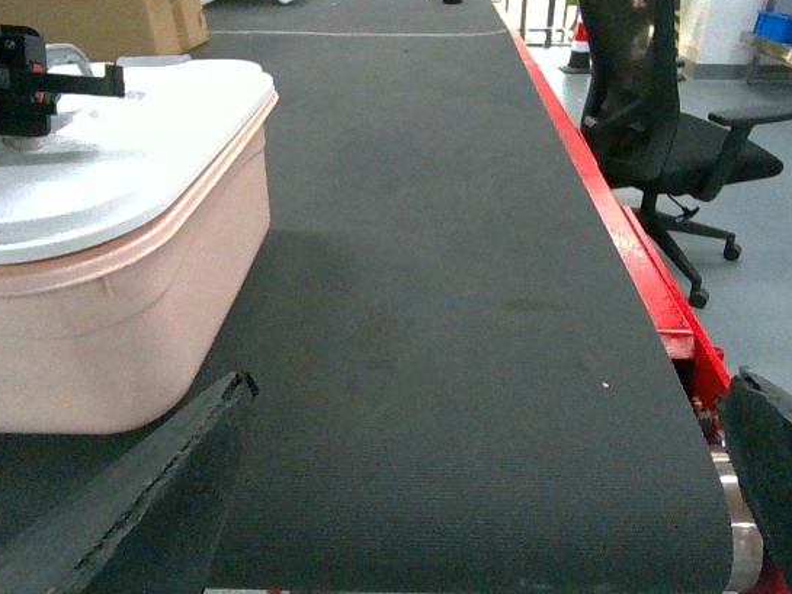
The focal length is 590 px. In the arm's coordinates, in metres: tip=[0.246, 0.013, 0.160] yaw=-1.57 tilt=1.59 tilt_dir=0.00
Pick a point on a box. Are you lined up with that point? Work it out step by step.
Box: pixel (118, 318)
Where the gripper would land, going straight down: below the picture
Error right in the picture: about -0.171 m
Error up in the picture: about 0.166 m
Picture right, in the arm's axes = (cos(yaw), sin(yaw)) = (cos(-1.57), sin(-1.57)) = (0.001, -1.000)
Picture up, in the arm's axes = (-sin(yaw), cos(yaw)) = (1.000, 0.001)
Move = error right * picture right + error up * picture up = -0.171 * (0.001, -1.000) + 0.166 * (1.000, 0.001) = (0.166, 0.171) m
New position = tip + move = (0.246, 0.013) + (0.166, 0.171) = (0.412, 0.184) m
Distance to move = sqrt(0.166^2 + 0.171^2) = 0.238 m
Lined up (within 0.02 m)? 0.238 >= 0.02, so no
